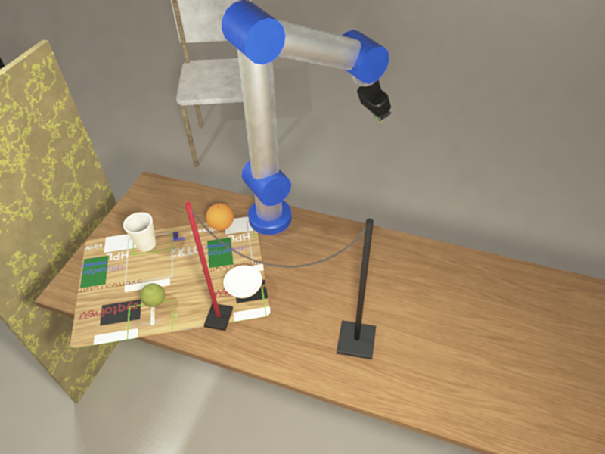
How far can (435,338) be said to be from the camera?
1259 millimetres

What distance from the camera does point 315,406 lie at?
1.974 meters

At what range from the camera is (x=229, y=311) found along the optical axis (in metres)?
1.308

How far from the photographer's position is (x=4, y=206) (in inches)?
56.72

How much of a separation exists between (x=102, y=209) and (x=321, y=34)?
3.669 ft

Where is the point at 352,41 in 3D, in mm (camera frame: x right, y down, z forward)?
(126, -466, 1251)

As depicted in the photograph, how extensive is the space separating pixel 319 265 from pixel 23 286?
950mm

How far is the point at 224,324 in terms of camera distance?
1282mm

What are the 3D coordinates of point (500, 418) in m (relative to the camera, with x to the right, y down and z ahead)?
(0.444, 0.431, 1.120)

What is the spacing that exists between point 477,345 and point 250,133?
30.70 inches

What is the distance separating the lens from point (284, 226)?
1.500 meters

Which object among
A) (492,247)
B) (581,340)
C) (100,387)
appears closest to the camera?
(581,340)

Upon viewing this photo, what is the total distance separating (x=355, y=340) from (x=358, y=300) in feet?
0.567

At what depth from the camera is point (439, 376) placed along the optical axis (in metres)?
1.191

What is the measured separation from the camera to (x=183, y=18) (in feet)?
8.853

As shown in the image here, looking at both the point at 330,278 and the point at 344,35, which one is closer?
the point at 344,35

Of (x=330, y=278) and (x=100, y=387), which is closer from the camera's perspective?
(x=330, y=278)

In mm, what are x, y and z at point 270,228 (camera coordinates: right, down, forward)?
(-95, 6, 1479)

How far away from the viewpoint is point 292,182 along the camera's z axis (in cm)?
285.3

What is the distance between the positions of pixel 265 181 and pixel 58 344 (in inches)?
41.73

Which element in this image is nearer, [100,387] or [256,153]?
[256,153]

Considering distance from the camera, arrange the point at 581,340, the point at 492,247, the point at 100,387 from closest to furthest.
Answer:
the point at 581,340
the point at 100,387
the point at 492,247

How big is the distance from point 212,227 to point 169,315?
301 mm
